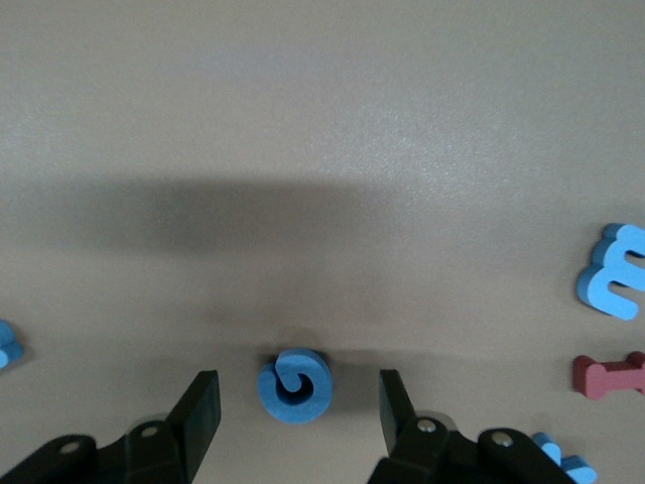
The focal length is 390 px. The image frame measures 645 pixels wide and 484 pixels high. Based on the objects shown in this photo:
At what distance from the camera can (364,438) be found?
17.6 centimetres

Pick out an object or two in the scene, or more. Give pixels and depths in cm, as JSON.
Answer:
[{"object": "curled blue letter", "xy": [295, 385], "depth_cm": 16.4}]

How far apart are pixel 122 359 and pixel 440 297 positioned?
14.2cm

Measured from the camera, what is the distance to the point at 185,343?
0.17 meters

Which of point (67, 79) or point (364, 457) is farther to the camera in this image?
point (364, 457)

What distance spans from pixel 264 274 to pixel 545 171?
12.4 centimetres

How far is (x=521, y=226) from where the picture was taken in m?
0.16

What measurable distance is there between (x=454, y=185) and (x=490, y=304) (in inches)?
2.11

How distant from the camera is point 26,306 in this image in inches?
6.61

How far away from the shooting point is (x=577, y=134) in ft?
0.52

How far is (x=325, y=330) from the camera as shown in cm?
16.9

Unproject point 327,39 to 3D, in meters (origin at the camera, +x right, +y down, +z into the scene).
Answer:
(0.001, -0.080, 0.153)

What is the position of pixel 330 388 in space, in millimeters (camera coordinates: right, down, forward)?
(2, 60, 162)

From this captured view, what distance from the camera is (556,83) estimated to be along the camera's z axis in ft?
0.51

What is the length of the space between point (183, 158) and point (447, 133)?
4.25 inches

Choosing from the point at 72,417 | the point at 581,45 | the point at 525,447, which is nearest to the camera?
the point at 525,447

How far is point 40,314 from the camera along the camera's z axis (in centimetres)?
16.8
